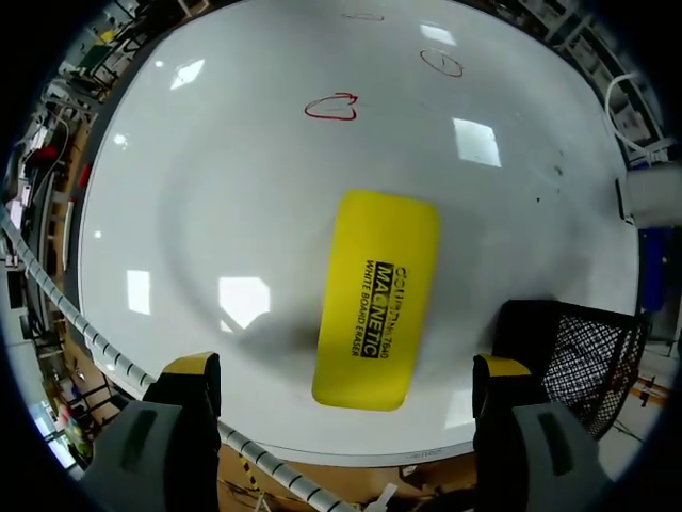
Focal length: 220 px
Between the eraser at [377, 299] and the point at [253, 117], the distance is 15.1cm.
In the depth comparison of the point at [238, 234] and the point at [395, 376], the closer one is the point at [395, 376].
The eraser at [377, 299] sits 9.9cm from the camera.
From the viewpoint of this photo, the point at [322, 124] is 12.9cm away.
